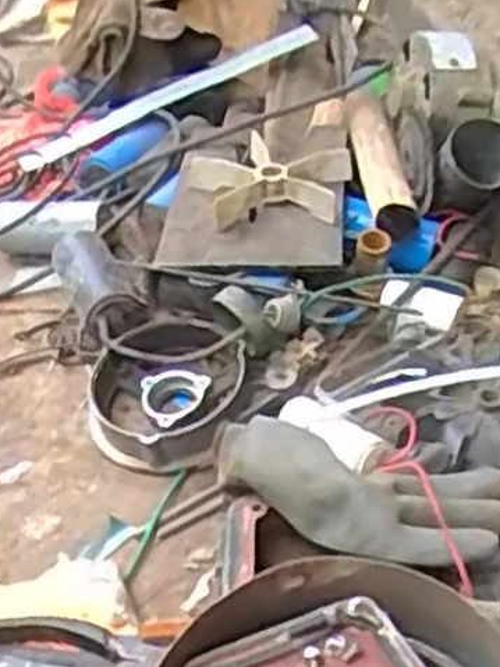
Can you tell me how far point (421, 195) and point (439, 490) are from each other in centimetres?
31.9

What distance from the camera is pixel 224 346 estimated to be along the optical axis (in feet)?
2.631

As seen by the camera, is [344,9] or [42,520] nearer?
[42,520]

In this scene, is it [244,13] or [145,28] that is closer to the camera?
[145,28]

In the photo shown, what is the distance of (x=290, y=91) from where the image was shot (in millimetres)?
1170

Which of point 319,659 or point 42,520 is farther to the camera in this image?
point 42,520

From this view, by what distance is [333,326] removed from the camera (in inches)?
33.12

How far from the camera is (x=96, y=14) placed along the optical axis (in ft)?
3.723

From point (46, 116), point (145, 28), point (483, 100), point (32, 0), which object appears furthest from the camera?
point (32, 0)

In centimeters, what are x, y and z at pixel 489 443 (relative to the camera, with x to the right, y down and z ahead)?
(17.1, 7.8, 72.9)

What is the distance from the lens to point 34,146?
1.111 m

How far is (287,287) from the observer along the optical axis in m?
0.807

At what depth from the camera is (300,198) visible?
888 mm

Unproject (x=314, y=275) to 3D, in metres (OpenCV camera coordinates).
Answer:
(0.051, -0.047, 0.809)

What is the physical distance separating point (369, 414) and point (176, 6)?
63.7 cm

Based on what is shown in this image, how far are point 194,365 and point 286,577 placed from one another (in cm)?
28.2

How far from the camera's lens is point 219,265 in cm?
83.1

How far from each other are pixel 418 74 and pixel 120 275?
1.089ft

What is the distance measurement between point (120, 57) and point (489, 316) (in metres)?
0.531

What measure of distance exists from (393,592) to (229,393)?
285 mm

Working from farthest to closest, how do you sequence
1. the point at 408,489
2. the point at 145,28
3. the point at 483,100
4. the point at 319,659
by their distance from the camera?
the point at 145,28 > the point at 483,100 > the point at 408,489 > the point at 319,659

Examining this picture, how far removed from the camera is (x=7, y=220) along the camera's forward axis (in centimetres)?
101.6

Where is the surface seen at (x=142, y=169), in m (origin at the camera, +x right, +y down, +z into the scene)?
(-0.108, -0.166, 1.021)
